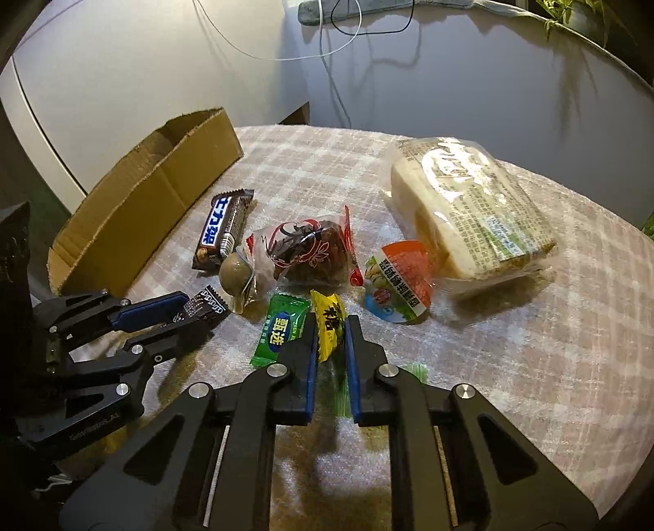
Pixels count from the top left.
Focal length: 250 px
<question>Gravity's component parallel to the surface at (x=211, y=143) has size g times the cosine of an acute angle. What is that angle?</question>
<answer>2°</answer>
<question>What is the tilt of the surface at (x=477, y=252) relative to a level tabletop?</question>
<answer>5°</answer>
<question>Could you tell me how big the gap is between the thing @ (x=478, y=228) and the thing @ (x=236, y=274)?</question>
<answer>9.4 cm</answer>
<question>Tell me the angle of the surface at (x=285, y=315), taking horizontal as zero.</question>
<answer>5°</answer>
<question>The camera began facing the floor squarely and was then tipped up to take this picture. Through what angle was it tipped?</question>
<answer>35°</answer>
